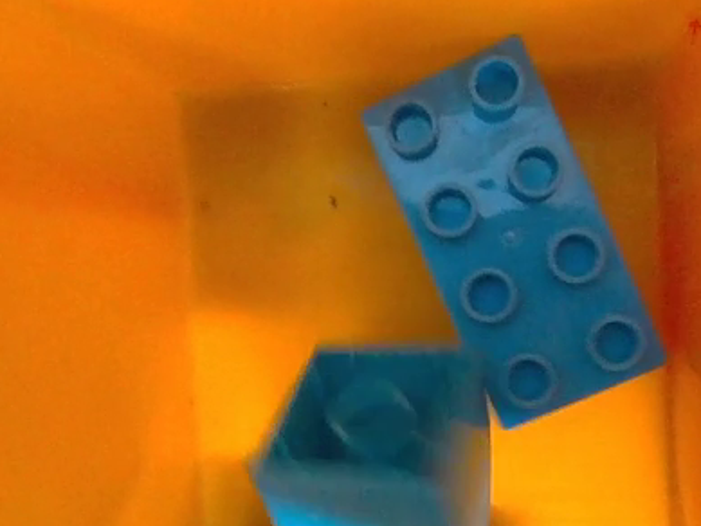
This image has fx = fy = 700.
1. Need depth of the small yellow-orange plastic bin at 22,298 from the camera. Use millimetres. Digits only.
95
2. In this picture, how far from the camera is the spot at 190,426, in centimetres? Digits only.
14.4
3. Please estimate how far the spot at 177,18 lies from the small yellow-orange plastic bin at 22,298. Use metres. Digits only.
0.047
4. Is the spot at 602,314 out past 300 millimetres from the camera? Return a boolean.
False
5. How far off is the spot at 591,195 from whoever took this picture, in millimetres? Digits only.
118
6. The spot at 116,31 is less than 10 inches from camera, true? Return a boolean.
True
